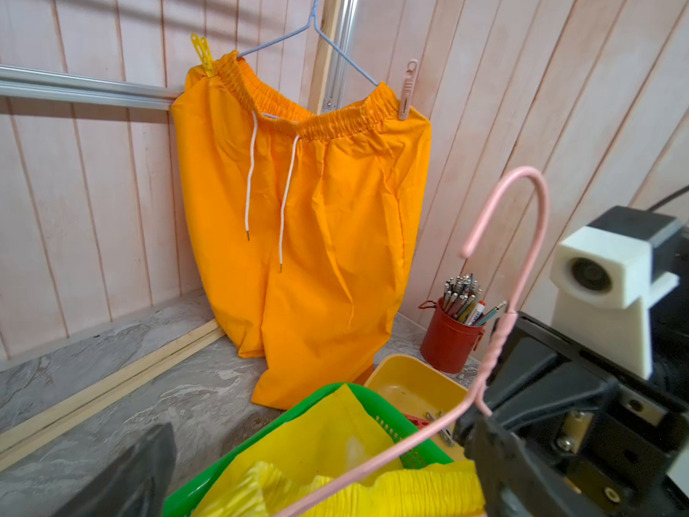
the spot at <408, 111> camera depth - 44.4 centimeters
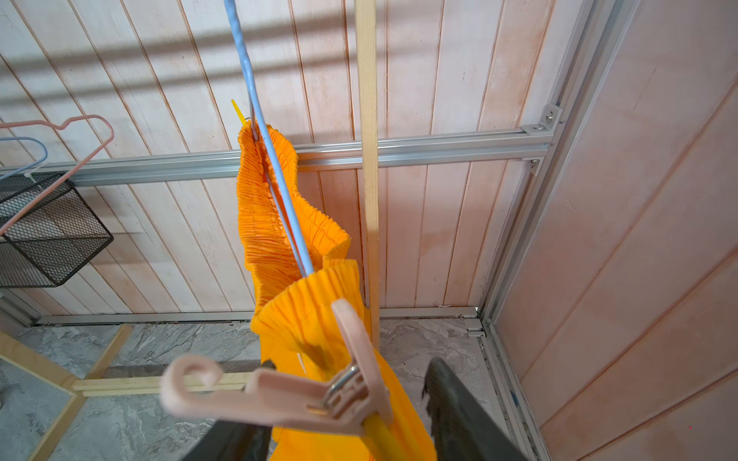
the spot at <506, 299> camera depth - 52.9 centimeters
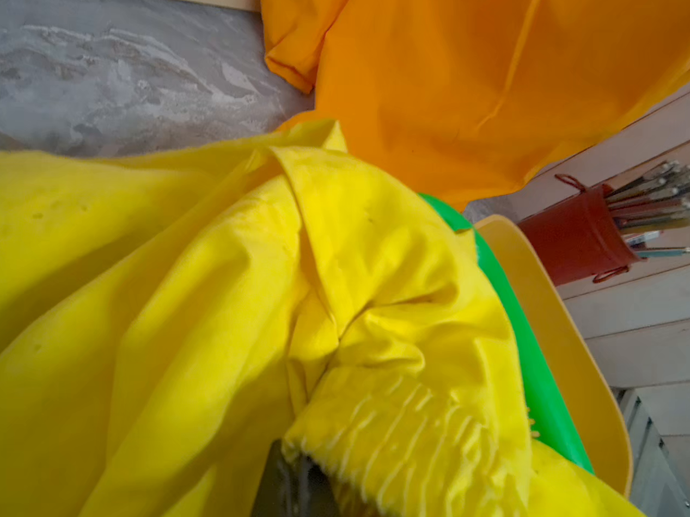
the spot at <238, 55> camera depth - 31.4 centimeters
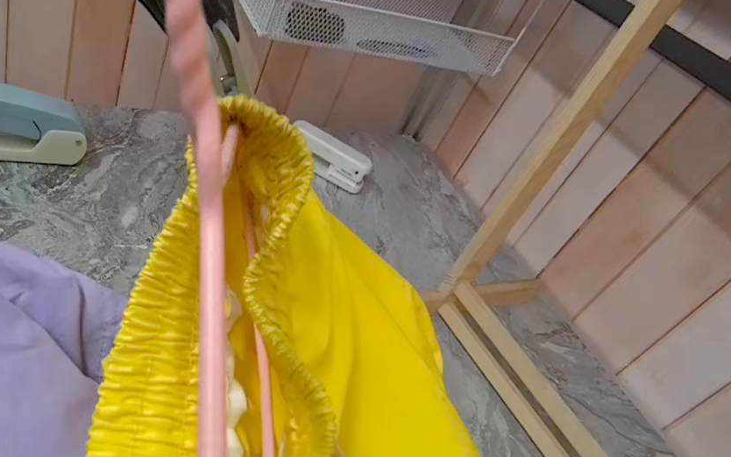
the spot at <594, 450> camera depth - 52.7 centimeters
